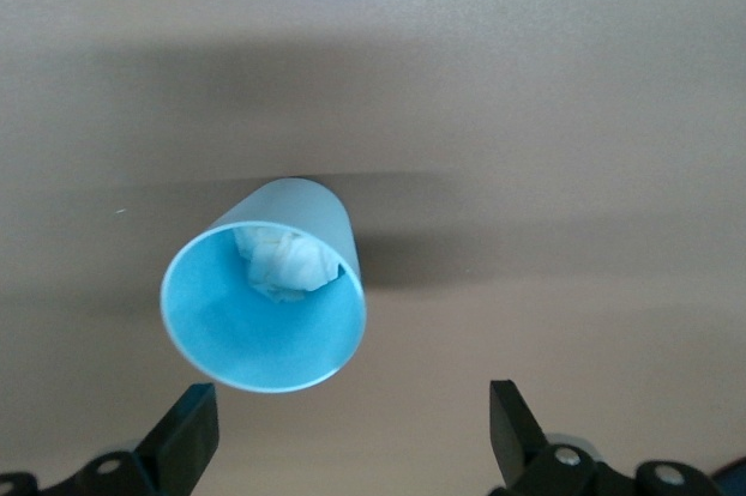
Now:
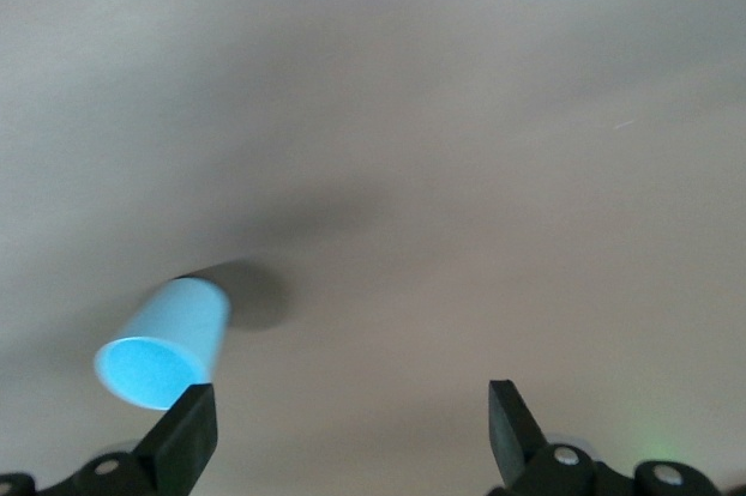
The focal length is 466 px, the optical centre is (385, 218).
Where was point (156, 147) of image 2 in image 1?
out of view
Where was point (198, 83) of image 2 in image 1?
out of view
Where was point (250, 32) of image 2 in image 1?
out of view
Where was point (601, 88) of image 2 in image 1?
[78, 152]
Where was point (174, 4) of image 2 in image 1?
out of view
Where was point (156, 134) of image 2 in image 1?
out of view
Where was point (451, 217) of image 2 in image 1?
out of view
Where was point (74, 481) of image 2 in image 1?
on the gripper
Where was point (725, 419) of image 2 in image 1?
out of view
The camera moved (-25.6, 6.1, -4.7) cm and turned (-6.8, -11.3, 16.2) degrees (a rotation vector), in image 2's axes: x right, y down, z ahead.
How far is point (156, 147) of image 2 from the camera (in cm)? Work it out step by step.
In image 1: out of view, so can't triangulate
Estimated depth ≈ 33.5 cm
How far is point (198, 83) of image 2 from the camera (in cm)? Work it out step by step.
In image 1: out of view, so can't triangulate
Estimated depth ≈ 31.1 cm
